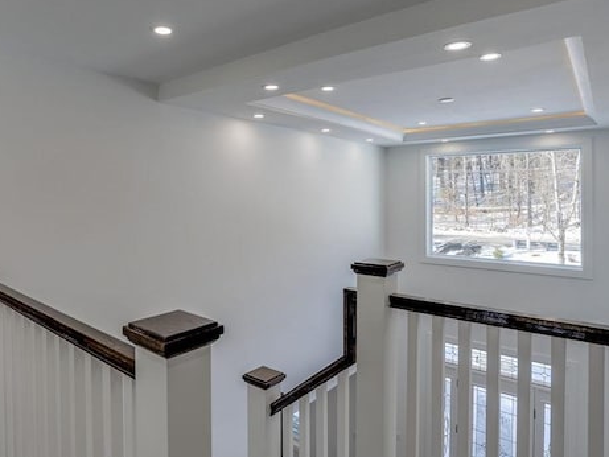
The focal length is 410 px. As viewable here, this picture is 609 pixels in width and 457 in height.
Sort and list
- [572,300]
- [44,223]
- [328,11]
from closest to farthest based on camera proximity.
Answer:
[328,11]
[44,223]
[572,300]

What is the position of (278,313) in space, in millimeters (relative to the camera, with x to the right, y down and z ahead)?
(-322, 977, 4737)

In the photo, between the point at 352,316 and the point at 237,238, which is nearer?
the point at 237,238

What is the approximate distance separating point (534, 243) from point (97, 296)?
5487mm

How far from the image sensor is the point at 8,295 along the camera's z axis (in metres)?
1.75

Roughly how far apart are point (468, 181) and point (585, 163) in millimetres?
1416

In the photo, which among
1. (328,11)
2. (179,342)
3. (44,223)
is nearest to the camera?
(179,342)

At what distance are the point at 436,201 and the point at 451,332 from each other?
6.44 ft

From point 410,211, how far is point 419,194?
31 cm

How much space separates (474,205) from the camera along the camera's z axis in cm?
629

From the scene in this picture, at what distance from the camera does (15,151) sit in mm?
2348

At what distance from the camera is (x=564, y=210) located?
562cm

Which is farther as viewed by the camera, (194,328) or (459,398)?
(459,398)

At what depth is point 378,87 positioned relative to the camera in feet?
12.0

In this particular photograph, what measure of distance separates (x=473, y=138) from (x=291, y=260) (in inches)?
119

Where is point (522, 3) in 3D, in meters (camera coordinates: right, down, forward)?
(0.93, -0.97, 1.80)

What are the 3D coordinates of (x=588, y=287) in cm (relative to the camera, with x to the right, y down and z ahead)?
(346, 71, 541)

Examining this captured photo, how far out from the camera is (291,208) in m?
4.88

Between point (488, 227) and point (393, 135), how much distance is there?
197 cm

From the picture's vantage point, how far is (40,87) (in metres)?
2.47

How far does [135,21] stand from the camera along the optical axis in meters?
2.08

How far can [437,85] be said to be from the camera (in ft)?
11.7

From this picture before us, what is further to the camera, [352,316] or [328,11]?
[352,316]
